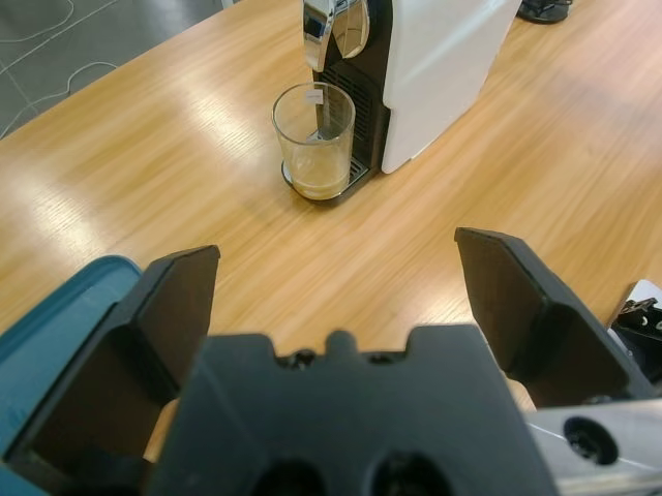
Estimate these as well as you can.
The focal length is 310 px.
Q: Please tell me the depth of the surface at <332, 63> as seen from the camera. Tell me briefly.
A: Looking through the camera, the surface at <332, 63> is about 249 millimeters away.
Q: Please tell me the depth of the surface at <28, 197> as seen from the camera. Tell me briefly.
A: Looking through the camera, the surface at <28, 197> is about 362 millimeters away.
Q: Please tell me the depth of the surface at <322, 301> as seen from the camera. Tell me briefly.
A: Looking through the camera, the surface at <322, 301> is about 314 millimeters away.
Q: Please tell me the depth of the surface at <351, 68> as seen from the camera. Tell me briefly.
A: Looking through the camera, the surface at <351, 68> is about 258 millimeters away.
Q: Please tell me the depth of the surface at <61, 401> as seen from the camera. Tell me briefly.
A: Looking through the camera, the surface at <61, 401> is about 56 millimeters away.
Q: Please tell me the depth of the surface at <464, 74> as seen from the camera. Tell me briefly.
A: Looking through the camera, the surface at <464, 74> is about 320 millimeters away.
